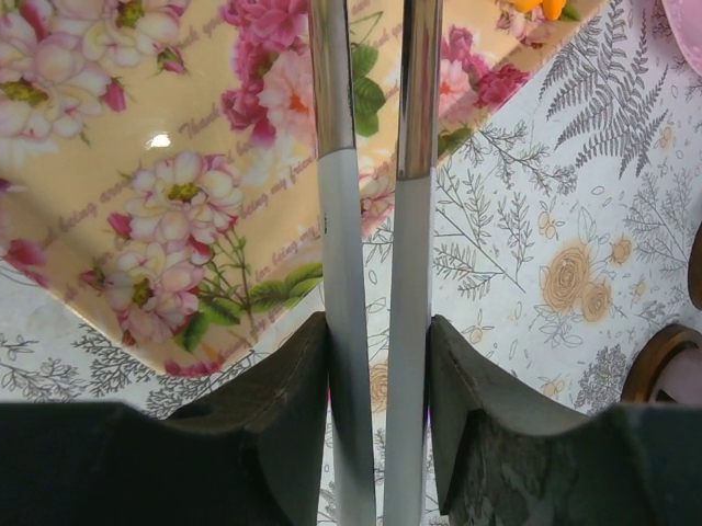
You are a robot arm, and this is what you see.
**Question:** how far away is point (x=516, y=90) from the camera in this shot
Answer in cm. Digits only.
**Answer:** 21.1

**Question:** distance from camera to point (x=48, y=198), in cm? Digits only.
**Answer:** 15.2

**Question:** So how far is point (x=608, y=297) from point (x=308, y=171), in cm? Digits only.
**Answer:** 23.9

**Question:** depth from camera for point (x=308, y=171)
Answer in cm. Digits only.
**Answer:** 18.8

**Question:** Between point (x=21, y=433) and point (x=608, y=297), what's closest to the camera?
**Answer:** point (x=21, y=433)

**Question:** Check whether the distance from the camera to point (x=270, y=288) exceeds 9 centimeters. Yes or no?
**Answer:** yes

